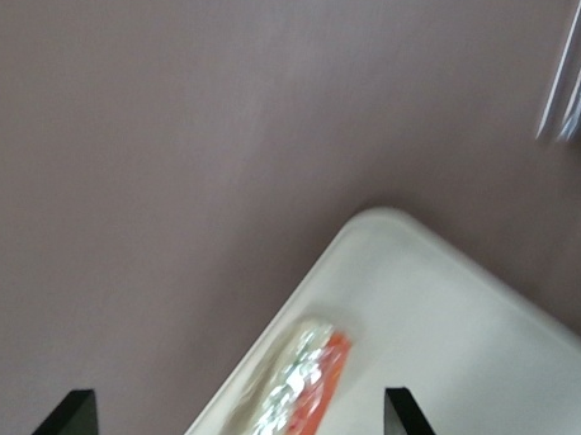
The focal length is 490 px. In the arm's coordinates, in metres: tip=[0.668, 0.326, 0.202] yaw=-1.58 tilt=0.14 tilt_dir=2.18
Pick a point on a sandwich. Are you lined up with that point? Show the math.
Sandwich: at (280, 428)
Going straight down, the gripper lands at: (295, 239)
Gap right in the image ≈ -0.008 m
Gap up in the image ≈ -0.125 m
Image right, in the arm's axes = (cos(yaw), sin(yaw)) = (cos(-1.58), sin(-1.58)) = (-0.009, -1.000)
Image up, in the arm's axes = (-sin(yaw), cos(yaw)) = (1.000, -0.009)
Move = gap right × image right + gap up × image up = -0.008 × (-0.009, -1.000) + (-0.125) × (1.000, -0.009) = (-0.125, 0.009) m
Goal = tip + move = (0.668, 0.326) + (-0.125, 0.009) = (0.543, 0.335) m
Distance to move = √((-0.125)² + 0.009²) = 0.125 m
Lined up (within 0.02 m)? 0.125 ≥ 0.02, so no
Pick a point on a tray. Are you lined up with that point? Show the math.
Tray: at (473, 339)
Going straight down, the gripper lands at: (295, 239)
Gap right in the image ≈ 0.132 m
Gap up in the image ≈ -0.077 m
Image right, in the arm's axes = (cos(yaw), sin(yaw)) = (cos(-1.58), sin(-1.58)) = (-0.009, -1.000)
Image up, in the arm's axes = (-sin(yaw), cos(yaw)) = (1.000, -0.009)
Move = gap right × image right + gap up × image up = 0.132 × (-0.009, -1.000) + (-0.077) × (1.000, -0.009) = (-0.078, -0.131) m
Goal = tip + move = (0.668, 0.326) + (-0.078, -0.131) = (0.590, 0.195) m
Distance to move = √((-0.078)² + (-0.131)²) = 0.152 m
Lined up (within 0.02 m)? 0.152 ≥ 0.02, so no
